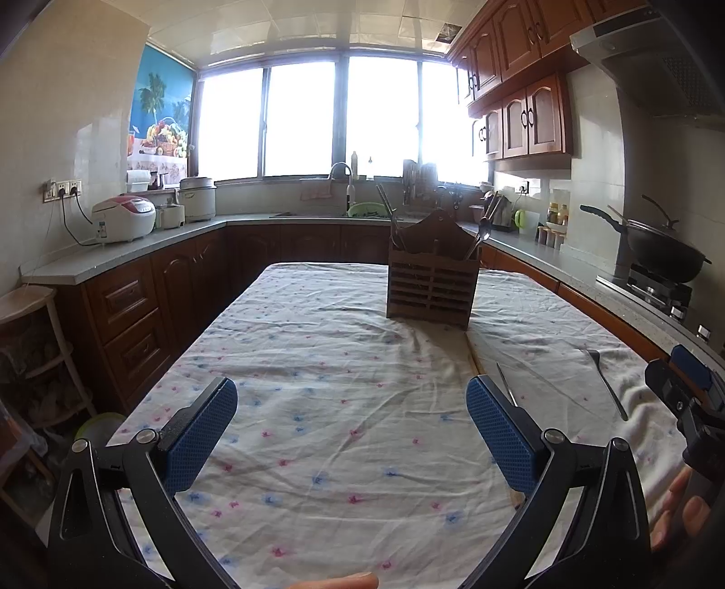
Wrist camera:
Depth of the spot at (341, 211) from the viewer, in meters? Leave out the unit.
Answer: 2.024
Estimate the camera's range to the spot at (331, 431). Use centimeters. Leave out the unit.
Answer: 23.7
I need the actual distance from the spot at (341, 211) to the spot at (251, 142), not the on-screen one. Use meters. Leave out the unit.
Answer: 1.058
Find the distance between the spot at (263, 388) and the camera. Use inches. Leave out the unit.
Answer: 11.3
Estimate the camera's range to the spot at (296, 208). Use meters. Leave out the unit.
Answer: 2.061
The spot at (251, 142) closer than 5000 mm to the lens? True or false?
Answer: True
